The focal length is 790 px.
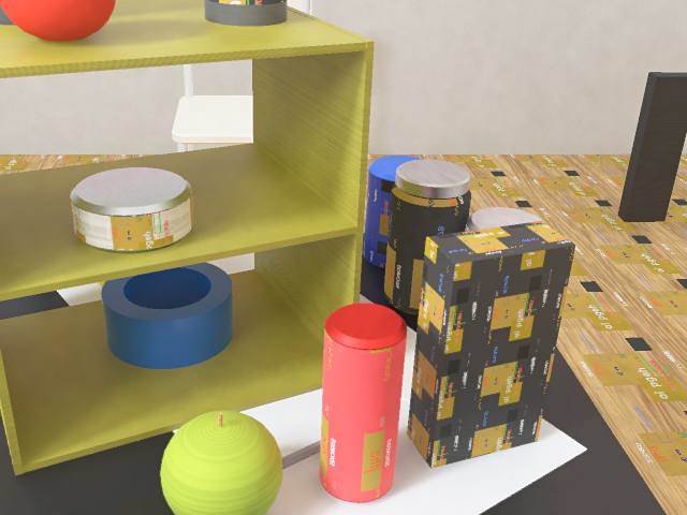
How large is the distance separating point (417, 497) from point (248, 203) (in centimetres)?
26.2

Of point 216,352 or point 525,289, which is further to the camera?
point 216,352

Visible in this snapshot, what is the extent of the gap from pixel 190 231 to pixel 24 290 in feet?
0.409

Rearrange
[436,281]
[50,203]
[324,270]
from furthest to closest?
[324,270] → [50,203] → [436,281]

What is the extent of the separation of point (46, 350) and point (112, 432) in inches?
5.32

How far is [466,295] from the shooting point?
0.515 metres

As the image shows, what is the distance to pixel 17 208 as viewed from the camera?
0.608 m

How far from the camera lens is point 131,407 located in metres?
0.618

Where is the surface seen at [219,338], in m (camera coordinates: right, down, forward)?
(-0.108, 0.070, 0.684)

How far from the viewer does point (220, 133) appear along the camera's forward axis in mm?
2271

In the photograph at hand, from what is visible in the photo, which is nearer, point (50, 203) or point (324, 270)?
point (50, 203)

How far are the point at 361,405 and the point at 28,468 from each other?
0.248m

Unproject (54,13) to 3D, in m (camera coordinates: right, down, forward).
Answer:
(-0.173, -0.146, 0.471)

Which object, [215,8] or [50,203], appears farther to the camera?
[50,203]

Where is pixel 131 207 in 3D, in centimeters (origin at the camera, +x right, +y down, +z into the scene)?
(-14.4, -3.4, 53.3)

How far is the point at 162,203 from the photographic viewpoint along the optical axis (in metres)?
0.543

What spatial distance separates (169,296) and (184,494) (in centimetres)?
28.9

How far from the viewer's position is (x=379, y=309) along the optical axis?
516mm

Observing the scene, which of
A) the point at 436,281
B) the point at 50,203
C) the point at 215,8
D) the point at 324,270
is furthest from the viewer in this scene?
the point at 324,270

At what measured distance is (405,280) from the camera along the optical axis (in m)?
0.754

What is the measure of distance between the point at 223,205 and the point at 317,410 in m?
0.181

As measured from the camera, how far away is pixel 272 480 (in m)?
0.496

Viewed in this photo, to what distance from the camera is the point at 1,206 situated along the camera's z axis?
2.002 feet
